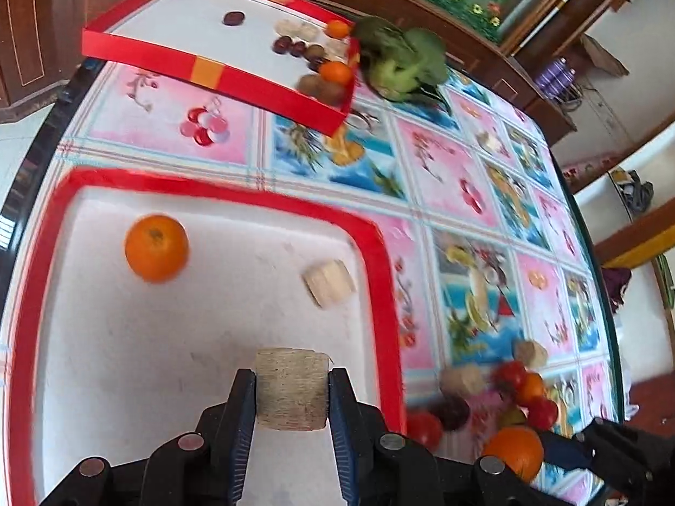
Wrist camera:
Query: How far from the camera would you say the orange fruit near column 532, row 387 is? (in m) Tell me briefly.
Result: I'd say 0.233 m.
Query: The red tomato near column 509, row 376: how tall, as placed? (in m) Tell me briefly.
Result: It's 0.027 m tall.
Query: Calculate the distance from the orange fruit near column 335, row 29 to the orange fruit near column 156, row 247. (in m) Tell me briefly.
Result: Around 0.407 m, point to point.
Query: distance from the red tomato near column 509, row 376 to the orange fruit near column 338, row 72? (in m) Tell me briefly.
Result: Straight line: 0.326 m.
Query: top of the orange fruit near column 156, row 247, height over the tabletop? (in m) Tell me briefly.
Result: Its top is 0.040 m up.
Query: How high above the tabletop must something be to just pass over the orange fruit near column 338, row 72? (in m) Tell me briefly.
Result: Its top is 0.033 m up.
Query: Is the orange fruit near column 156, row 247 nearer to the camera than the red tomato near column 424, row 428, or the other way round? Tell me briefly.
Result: The orange fruit is closest.
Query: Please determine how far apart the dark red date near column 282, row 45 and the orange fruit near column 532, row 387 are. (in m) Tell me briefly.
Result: About 0.418 m, straight-line.
